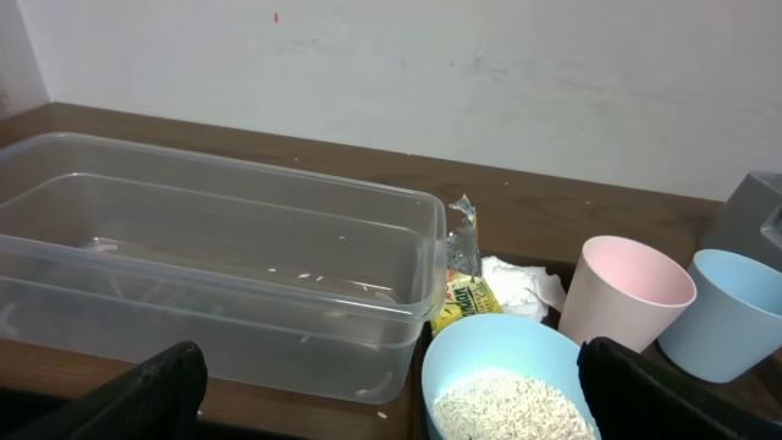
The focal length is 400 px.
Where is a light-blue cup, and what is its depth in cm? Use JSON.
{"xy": [723, 335], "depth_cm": 27.9}
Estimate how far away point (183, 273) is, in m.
0.203
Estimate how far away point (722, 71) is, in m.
0.527
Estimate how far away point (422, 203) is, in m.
0.302
